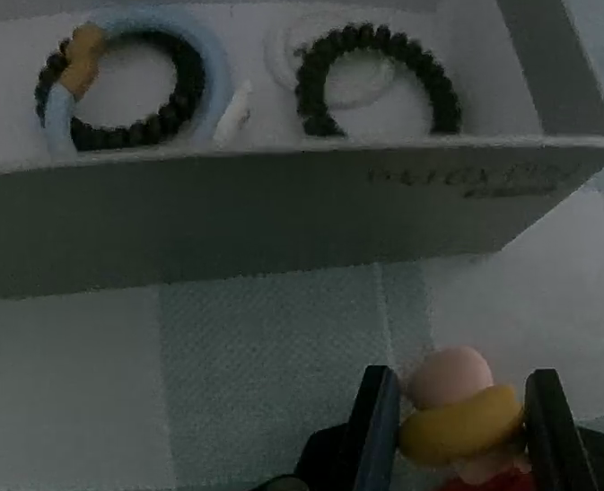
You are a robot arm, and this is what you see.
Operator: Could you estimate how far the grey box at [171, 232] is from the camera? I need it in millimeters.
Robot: Roughly 110 millimeters.
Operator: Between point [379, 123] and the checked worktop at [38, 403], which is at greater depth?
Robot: Point [379, 123].
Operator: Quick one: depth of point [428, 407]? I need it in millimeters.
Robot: Roughly 114 millimeters.
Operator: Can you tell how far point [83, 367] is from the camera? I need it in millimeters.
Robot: Roughly 130 millimeters.
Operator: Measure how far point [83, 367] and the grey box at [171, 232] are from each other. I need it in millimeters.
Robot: Roughly 48 millimeters.
